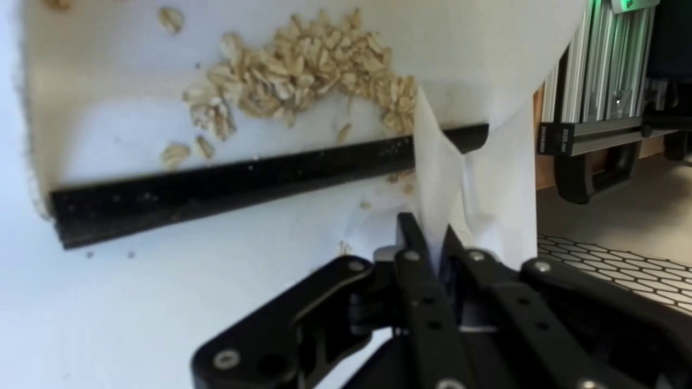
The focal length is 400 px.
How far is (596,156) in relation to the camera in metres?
0.57

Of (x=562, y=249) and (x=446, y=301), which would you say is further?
(x=562, y=249)

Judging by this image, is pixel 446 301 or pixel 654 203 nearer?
pixel 446 301

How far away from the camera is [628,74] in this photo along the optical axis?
52.7 cm

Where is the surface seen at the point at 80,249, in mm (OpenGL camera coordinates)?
(-73, -15, -107)

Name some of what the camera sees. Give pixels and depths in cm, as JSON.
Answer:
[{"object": "black lip", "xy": [216, 189], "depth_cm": 12.5}]

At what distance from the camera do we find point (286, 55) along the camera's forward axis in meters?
0.13

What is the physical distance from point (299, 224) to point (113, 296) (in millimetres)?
65

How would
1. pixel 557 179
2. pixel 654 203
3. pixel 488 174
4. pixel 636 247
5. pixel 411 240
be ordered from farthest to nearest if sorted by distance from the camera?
pixel 654 203
pixel 636 247
pixel 557 179
pixel 488 174
pixel 411 240

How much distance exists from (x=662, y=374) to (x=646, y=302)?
0.76 inches

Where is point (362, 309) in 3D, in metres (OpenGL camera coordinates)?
(0.004, -0.034, -0.120)

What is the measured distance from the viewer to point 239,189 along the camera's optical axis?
13.0cm

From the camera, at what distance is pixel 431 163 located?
160 millimetres

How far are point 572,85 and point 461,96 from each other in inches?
11.54

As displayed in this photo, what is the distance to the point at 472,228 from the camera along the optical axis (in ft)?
0.81

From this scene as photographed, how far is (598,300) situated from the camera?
10.4cm

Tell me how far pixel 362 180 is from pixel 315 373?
88 mm

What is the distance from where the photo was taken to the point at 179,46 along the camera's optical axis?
11.2 centimetres
